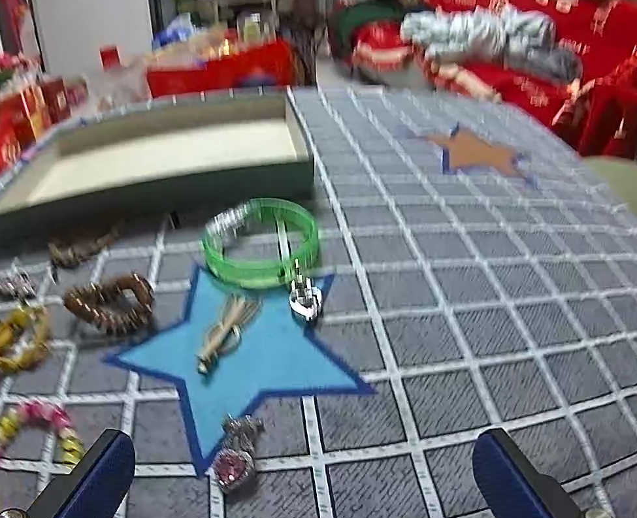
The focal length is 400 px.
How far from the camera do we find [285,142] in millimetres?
402

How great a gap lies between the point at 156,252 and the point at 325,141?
0.732ft

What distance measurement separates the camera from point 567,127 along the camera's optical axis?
82.8 cm

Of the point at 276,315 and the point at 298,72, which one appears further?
the point at 298,72

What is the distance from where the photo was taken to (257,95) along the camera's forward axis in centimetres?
44.6

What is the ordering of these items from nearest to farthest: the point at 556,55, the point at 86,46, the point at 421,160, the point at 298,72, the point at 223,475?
1. the point at 223,475
2. the point at 421,160
3. the point at 298,72
4. the point at 556,55
5. the point at 86,46

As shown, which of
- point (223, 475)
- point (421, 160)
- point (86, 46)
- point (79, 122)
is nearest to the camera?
point (223, 475)

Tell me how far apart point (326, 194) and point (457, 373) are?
7.08 inches

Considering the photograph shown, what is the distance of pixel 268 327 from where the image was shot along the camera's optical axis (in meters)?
0.208

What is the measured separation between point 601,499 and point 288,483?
0.148 meters

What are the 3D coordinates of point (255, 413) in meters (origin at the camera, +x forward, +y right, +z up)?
(0.167, -0.028, -0.068)

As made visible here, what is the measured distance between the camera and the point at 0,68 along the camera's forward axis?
207.5 cm

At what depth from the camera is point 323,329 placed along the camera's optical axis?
20.8 cm

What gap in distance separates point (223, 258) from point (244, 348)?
63 millimetres

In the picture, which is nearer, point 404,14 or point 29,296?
point 29,296

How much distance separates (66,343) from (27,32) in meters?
4.085

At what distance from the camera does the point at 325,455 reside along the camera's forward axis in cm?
15.2

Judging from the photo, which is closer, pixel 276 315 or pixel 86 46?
pixel 276 315

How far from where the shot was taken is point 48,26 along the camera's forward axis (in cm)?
327.2

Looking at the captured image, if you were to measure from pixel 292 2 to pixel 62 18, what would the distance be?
10.542 feet

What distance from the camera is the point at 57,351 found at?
0.191m

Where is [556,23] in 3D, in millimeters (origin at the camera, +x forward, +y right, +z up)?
(1404, 1104, 1152)

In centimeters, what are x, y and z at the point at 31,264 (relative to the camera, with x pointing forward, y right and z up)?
(25.3, -22.0, 0.4)
